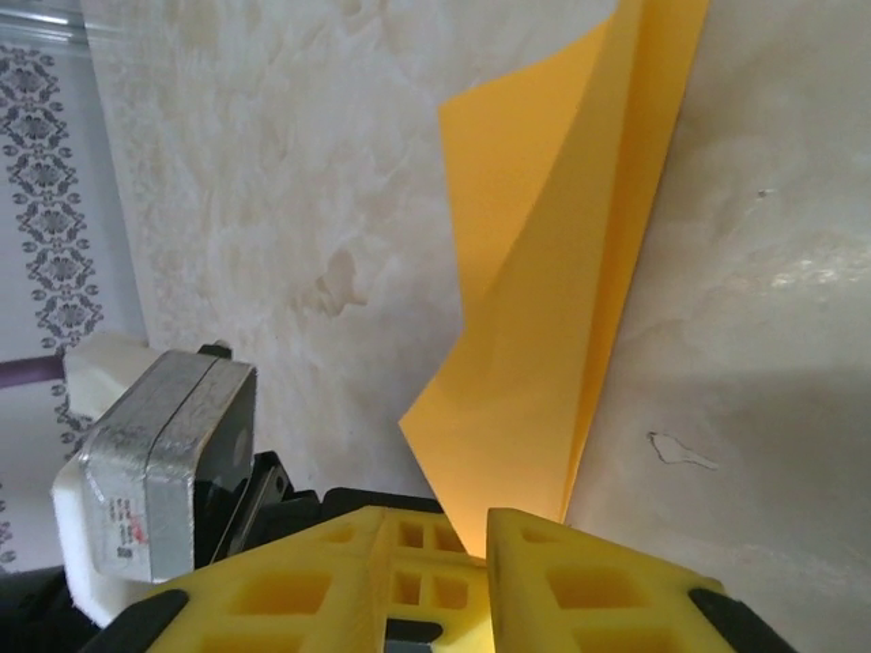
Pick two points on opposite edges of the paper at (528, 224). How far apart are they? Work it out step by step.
Physical size: about 13.7 cm
Edges: (448, 515), (579, 41)
Size in the image = sqrt((579 - 448)^2 + (515 - 41)^2) = 492 px
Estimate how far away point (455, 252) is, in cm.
17.4
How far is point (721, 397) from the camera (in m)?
0.114
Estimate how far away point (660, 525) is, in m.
0.131
